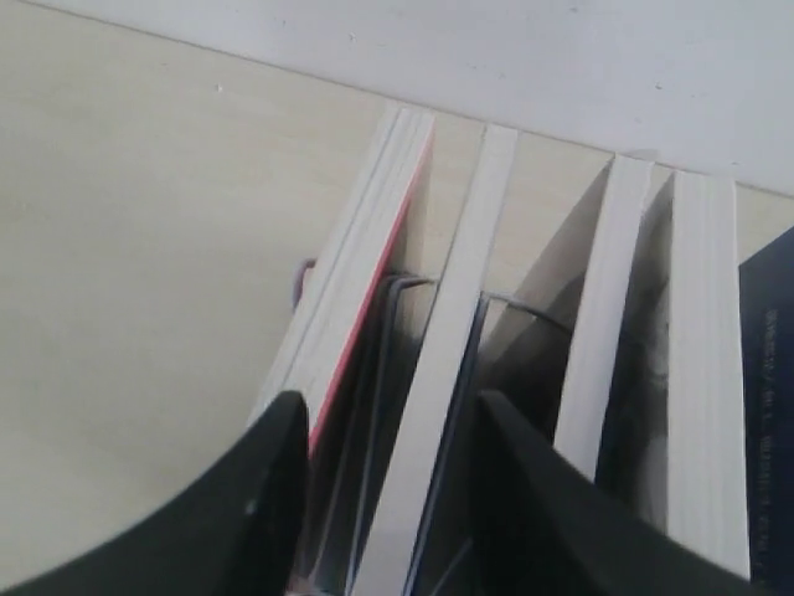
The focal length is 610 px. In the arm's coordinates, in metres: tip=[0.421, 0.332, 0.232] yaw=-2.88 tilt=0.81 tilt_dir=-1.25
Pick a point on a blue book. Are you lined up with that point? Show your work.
Blue book: pixel (767, 272)
Going straight down, the gripper lands at: (397, 458)
Error right in the picture ≈ 0.119 m
Error up in the picture ≈ 0.064 m
Picture right, in the arm's axes = (cos(yaw), sin(yaw)) = (cos(-2.88), sin(-2.88)) = (-0.966, -0.259)
Picture up, in the arm's axes = (-sin(yaw), cos(yaw)) = (0.259, -0.966)
Move = error right * picture right + error up * picture up = 0.119 * (-0.966, -0.259) + 0.064 * (0.259, -0.966) = (-0.098, -0.093) m
New position = tip + move = (0.421, 0.332) + (-0.098, -0.093) = (0.323, 0.239) m
Length of the move = sqrt((-0.098)^2 + (-0.093)^2) = 0.135 m
Lined up (within 0.02 m)? 0.135 >= 0.02, so no
